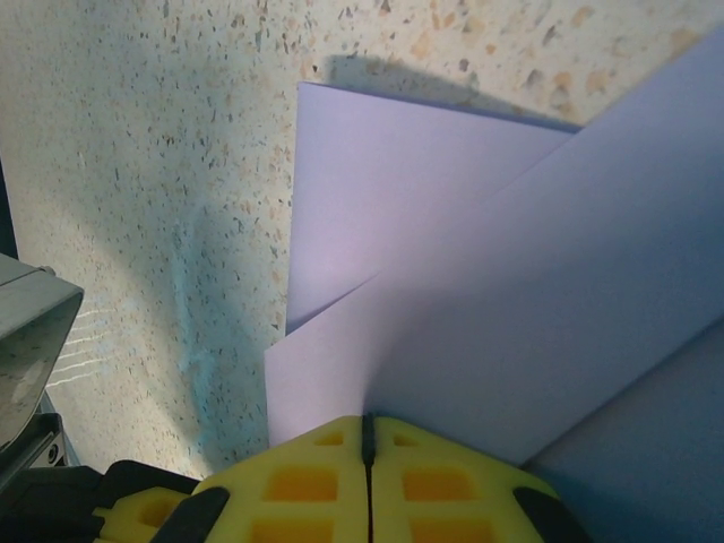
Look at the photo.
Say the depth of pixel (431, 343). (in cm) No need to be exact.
About 8 cm
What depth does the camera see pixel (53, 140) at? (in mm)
About 273 mm
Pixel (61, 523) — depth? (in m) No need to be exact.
About 0.11 m
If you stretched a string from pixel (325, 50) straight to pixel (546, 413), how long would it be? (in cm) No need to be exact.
About 8 cm
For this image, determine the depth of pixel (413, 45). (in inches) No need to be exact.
About 3 in
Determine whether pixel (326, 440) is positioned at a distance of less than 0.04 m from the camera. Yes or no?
No
